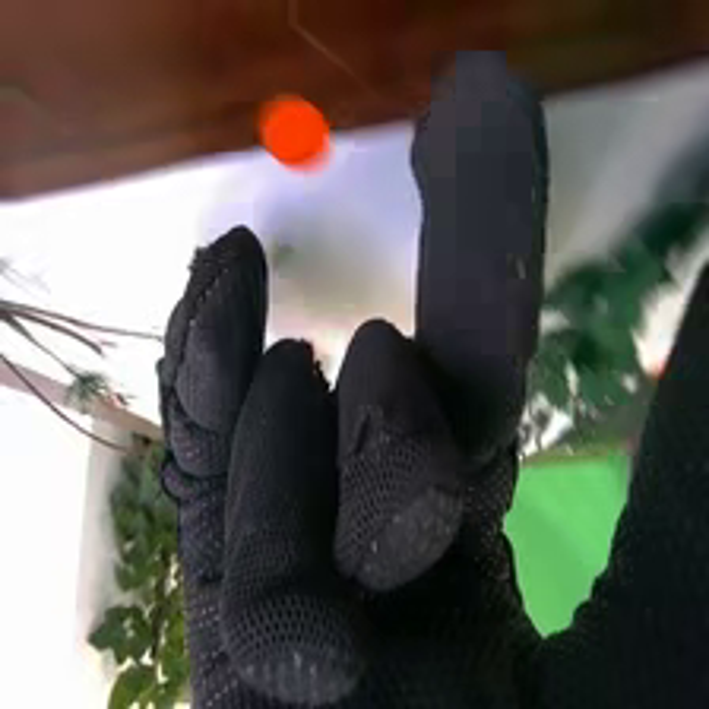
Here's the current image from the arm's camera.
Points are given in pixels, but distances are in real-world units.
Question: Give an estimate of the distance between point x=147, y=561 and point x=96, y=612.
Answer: Around 0.35 m

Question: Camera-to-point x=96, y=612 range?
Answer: Around 2.49 m

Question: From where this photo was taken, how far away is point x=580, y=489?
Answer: Around 1.16 m

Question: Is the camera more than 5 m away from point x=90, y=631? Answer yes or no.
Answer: No

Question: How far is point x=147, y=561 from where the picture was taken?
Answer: Around 2.60 m

